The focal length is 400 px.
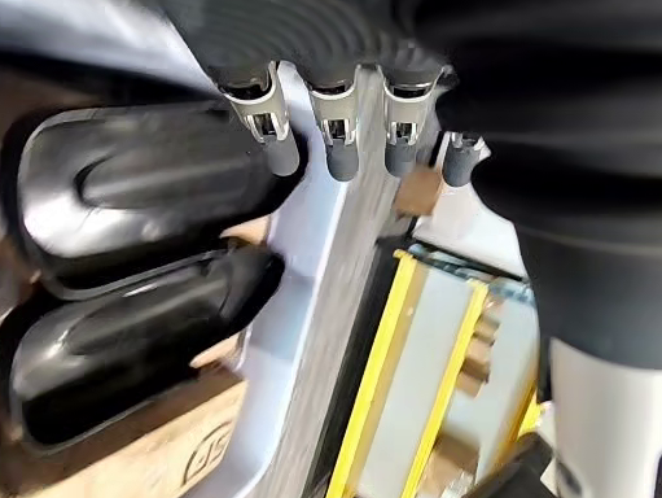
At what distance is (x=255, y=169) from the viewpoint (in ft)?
1.615

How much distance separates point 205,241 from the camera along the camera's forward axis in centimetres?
46.3

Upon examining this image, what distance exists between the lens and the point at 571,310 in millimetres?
60

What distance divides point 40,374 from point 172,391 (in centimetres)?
13.9

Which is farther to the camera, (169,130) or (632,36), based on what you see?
(169,130)

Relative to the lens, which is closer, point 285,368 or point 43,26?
point 43,26

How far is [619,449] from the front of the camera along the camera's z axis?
60mm

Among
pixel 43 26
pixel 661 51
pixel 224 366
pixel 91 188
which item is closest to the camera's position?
pixel 661 51

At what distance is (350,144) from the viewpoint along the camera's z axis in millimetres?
171

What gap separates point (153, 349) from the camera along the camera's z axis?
1.444ft

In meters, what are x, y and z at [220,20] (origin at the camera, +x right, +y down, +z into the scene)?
(-0.022, -0.046, 0.084)

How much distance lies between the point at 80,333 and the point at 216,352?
0.550 ft

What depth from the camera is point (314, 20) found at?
78mm

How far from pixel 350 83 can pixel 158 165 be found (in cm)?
29.8

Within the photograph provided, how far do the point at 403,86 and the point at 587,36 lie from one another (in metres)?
0.097

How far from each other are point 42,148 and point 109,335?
0.177 metres

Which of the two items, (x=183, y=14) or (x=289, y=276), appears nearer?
(x=183, y=14)

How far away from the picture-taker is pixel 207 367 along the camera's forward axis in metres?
0.501

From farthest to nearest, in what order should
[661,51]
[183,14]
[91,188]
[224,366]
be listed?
[224,366], [91,188], [183,14], [661,51]

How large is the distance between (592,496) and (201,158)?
423 mm

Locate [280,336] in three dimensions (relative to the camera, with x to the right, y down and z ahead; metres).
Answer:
(-0.067, 0.118, 0.550)

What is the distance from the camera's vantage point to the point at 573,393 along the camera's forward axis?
0.065 m

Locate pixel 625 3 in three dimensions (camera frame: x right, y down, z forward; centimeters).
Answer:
(3.0, -2.5, 3.9)
